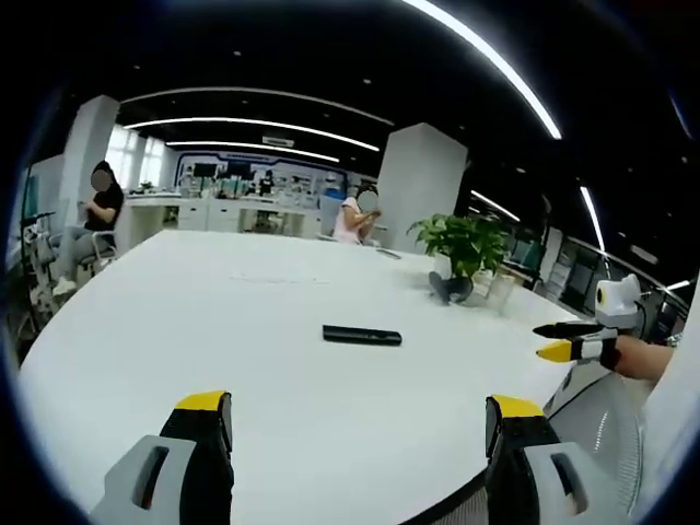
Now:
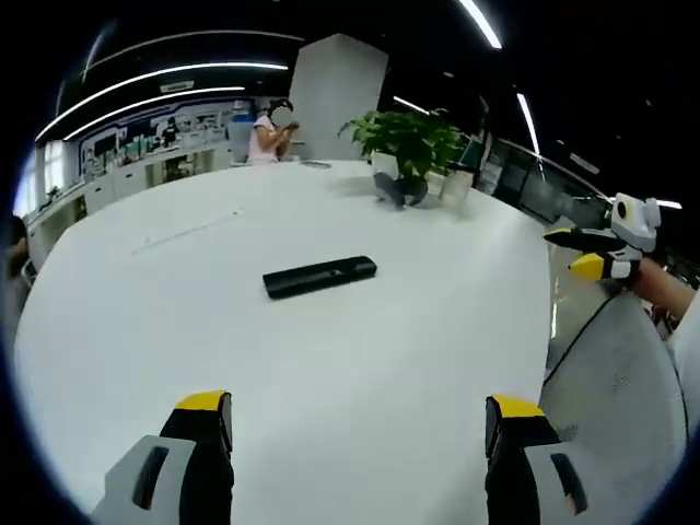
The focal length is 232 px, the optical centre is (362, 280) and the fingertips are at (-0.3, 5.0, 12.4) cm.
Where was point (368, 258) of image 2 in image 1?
[398, 334]
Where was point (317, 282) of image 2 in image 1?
[358, 339]
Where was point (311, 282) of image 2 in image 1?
[353, 338]
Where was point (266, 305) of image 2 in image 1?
[318, 343]
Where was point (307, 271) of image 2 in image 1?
[353, 330]
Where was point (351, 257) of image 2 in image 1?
[387, 330]
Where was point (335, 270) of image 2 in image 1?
[372, 335]
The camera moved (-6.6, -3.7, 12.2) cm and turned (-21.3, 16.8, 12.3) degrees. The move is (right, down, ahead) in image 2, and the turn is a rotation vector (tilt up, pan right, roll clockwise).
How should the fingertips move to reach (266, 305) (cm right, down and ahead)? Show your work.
In image 1: (318, 343)
Lens distortion: small
With the camera's turn undone = (318, 343) rotated by (21.3, -16.8, -12.3) degrees = (251, 273)
Disparity in y = 273 - 305 = -32 px
Pixels from centre = 273 - 280 = -7 px
Depth = (focal length * move down - pixels from centre * move ahead) / disparity = (232 * (-3.7) - (-7) * 12.2) / (-32) = (-858.4 - (-85.4)) / (-32) = -773 / (-32) = 24.2 cm
Right of the camera ~ -10.7 cm
Down from the camera ~ 2.8 cm
From the fingertips = (right, down, depth) - fingertips = (-10.7, 2.8, 24.2) - (-0.3, 5.0, 12.4) = (-10.4, -2.2, 11.8) cm
Would the fingertips close on that exact spot? no
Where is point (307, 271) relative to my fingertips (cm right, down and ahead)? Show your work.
In image 1: (353, 330)
Lens distortion: too large to triangulate
Estimated depth ~ 29.0 cm
Right of the camera = (x - centre x) * depth / focal length = (307 - 362) * 29.0 / 232 = -6.9 cm
Down from the camera = (y - centre y) * depth / focal length = (271 - 280) * 29.0 / 232 = -1.1 cm
From the fingertips = (right, down, depth) - fingertips = (-6.9, -1.1, 29.0) - (-0.3, 5.0, 12.4) = (-6.6, -6.1, 16.6) cm
Would the fingertips close on that exact spot? no
